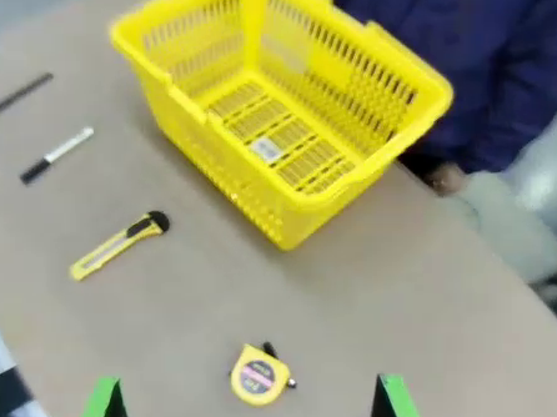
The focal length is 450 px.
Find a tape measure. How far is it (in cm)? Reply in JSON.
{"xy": [261, 376], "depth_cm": 49.1}
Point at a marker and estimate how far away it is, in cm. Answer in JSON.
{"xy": [70, 145], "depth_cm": 64.8}
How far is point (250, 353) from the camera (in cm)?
50.3
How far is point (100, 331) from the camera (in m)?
0.53
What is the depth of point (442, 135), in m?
0.74
